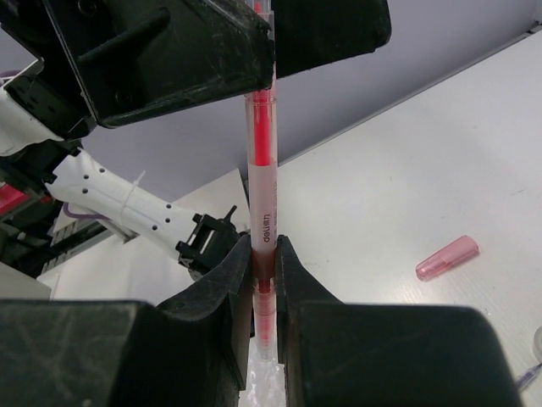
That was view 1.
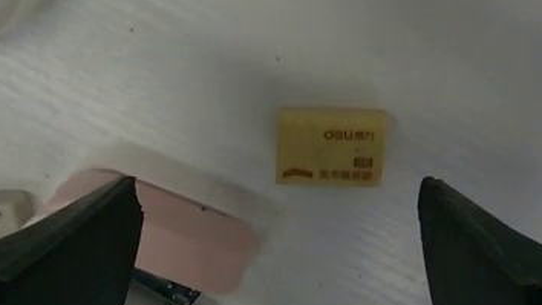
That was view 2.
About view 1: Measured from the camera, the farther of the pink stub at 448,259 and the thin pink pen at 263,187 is the pink stub.
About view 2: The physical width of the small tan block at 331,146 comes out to 3 cm.
